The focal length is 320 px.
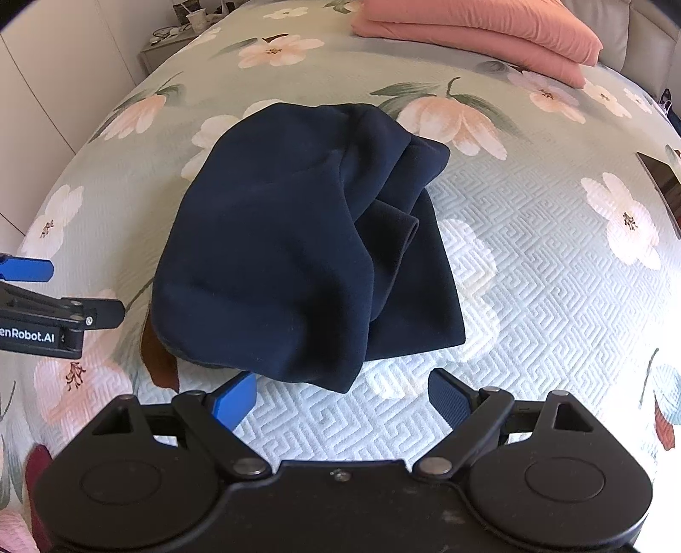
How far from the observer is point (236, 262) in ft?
0.66

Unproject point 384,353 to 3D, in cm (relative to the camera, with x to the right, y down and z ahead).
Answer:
(3.5, 5.1, 27.4)

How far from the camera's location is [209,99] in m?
0.48

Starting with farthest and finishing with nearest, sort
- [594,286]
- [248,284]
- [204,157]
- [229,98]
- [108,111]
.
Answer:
[108,111] → [229,98] → [204,157] → [594,286] → [248,284]

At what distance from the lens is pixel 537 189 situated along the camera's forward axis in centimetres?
36.8

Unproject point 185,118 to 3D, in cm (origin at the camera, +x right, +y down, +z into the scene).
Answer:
(-29.0, -32.1, 45.5)

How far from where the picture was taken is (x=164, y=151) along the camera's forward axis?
41.9 centimetres

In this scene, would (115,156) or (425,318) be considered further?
(115,156)

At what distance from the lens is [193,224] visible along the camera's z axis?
214mm

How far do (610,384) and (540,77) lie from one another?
725mm

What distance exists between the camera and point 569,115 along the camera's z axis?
46.9cm

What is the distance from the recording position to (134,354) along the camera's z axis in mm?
284

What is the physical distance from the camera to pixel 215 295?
7.83 inches

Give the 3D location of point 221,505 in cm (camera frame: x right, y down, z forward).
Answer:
(-2.2, 3.7, 4.4)

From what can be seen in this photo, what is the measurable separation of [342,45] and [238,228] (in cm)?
63.6

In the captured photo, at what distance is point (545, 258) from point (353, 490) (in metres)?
0.37

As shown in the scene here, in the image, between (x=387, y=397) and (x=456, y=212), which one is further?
(x=456, y=212)

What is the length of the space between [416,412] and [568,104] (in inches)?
29.00

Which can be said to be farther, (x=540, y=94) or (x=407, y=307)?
(x=540, y=94)

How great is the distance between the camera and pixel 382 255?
0.783ft

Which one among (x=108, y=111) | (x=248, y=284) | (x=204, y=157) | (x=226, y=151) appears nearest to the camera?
(x=248, y=284)

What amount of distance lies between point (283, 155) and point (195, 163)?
23.2 cm

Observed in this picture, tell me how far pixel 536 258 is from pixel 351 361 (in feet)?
0.87
